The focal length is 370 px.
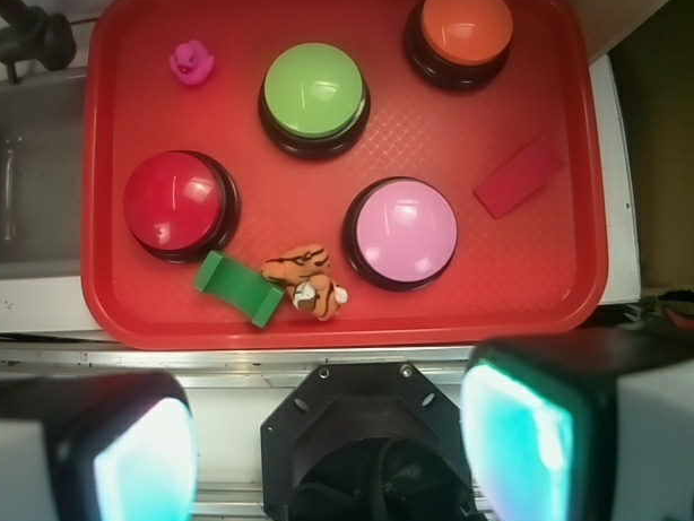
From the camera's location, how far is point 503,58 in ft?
0.95

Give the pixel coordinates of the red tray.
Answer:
[114,156]

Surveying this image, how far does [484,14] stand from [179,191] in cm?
25.8

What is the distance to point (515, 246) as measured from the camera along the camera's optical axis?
0.30 meters

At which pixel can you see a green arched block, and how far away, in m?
(235, 287), 0.265 m

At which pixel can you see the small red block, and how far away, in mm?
[518, 176], 300 mm

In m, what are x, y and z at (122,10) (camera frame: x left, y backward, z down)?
(0.184, -0.280, -0.206)

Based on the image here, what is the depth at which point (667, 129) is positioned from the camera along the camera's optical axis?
11.01 inches

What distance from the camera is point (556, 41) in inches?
12.15

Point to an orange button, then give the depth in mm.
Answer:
(465, 24), 271 mm

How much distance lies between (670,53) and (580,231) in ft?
0.52

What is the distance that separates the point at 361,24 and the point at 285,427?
0.33 m

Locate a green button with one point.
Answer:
[314,90]

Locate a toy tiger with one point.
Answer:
(303, 280)

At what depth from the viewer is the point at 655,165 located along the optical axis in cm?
29.3

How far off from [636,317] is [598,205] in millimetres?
98

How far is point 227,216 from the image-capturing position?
0.867 feet

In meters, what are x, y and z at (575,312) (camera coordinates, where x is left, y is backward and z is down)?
(-0.176, -0.284, 0.040)

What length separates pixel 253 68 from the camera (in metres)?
0.29

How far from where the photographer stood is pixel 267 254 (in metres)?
0.29
